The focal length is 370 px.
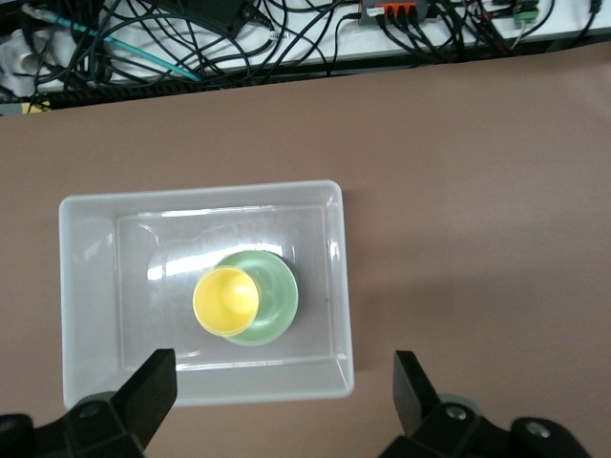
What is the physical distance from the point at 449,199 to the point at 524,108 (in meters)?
0.175

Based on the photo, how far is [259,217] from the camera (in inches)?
20.34

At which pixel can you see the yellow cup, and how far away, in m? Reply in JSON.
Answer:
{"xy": [226, 301], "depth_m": 0.421}

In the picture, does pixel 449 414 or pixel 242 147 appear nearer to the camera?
pixel 449 414

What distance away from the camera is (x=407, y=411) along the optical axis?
0.425 feet

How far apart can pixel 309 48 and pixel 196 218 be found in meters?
0.294

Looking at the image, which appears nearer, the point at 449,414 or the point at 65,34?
the point at 449,414

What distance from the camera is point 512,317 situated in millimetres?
511

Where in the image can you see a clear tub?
(92, 285)

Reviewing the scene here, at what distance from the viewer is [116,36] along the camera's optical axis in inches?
20.85

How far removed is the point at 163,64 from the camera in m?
0.525

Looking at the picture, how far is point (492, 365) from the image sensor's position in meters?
0.507

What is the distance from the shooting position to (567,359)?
1.668 ft

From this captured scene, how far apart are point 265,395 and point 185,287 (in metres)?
0.191

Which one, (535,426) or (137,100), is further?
(137,100)

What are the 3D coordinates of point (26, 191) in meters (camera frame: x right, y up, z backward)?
(-0.397, 0.059, -0.516)

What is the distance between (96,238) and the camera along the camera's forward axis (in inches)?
18.64

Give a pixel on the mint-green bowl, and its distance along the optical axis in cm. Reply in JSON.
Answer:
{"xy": [277, 291], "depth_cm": 46.6}

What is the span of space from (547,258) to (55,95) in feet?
2.433

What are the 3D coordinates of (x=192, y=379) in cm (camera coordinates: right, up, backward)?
(-14.9, -18.7, -47.2)
